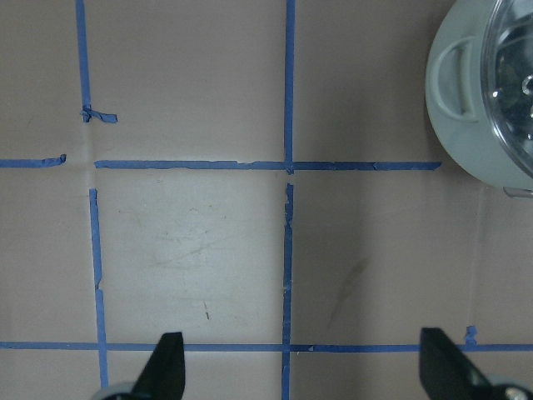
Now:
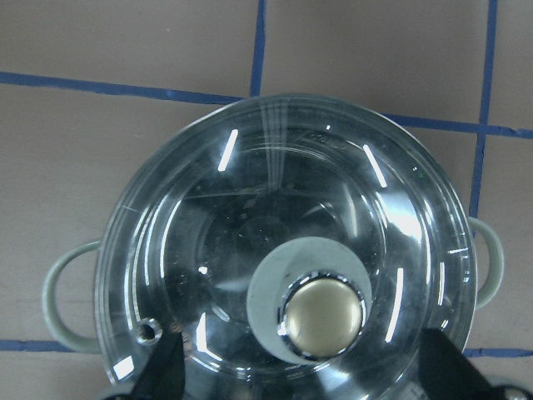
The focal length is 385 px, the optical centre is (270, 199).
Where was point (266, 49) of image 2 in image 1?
out of view
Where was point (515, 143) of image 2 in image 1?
out of view
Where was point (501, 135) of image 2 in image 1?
out of view
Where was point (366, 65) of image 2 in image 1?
out of view
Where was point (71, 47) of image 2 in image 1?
out of view
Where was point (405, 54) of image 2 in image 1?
out of view
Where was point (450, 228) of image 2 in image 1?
out of view
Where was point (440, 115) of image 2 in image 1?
out of view
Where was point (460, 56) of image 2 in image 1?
out of view
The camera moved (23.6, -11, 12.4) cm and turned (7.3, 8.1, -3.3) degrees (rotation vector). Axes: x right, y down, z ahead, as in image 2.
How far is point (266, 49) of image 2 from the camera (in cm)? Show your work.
Same point in image 1: out of view, so can't triangulate
Depth: about 36.9 cm
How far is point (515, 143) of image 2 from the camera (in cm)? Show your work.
Same point in image 1: out of view, so can't triangulate
Depth: about 40.8 cm
